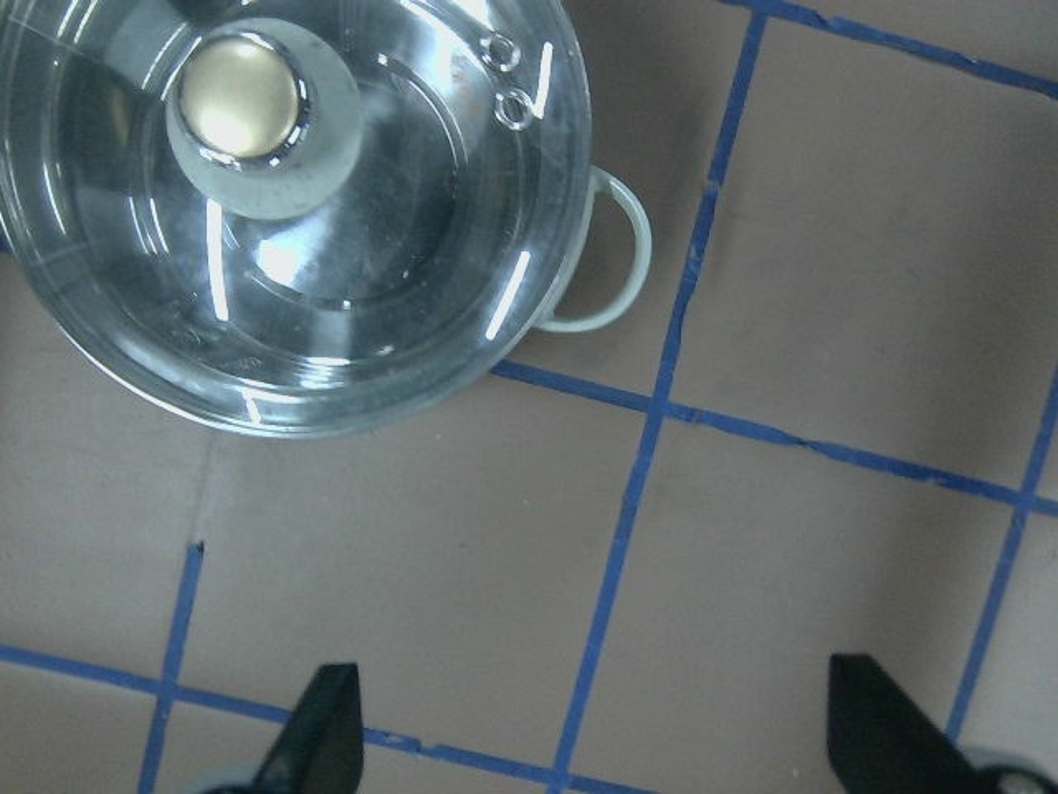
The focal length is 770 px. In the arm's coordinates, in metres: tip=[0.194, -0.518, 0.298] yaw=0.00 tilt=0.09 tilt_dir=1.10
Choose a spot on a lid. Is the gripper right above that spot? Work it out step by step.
Lid: at (252, 273)
Going straight down, the gripper lands at: (535, 476)
Gap right in the picture ≈ -0.143 m
Gap up in the picture ≈ 0.115 m
Picture right, in the arm's axes = (cos(yaw), sin(yaw)) = (cos(0.00), sin(0.00)) = (1.000, 0.000)
Picture up, in the arm's axes = (-sin(yaw), cos(yaw)) = (0.000, 1.000)
Move = gap right × picture right + gap up × picture up = -0.143 × (1.000, 0.000) + 0.115 × (0.000, 1.000) = (-0.143, 0.115) m
Target = tip + move = (0.194, -0.518) + (-0.143, 0.115) = (0.051, -0.403) m
Length of the move = √((-0.143)² + 0.115²) = 0.184 m
Lined up (within 0.02 m)? 0.184 ≥ 0.02, so no
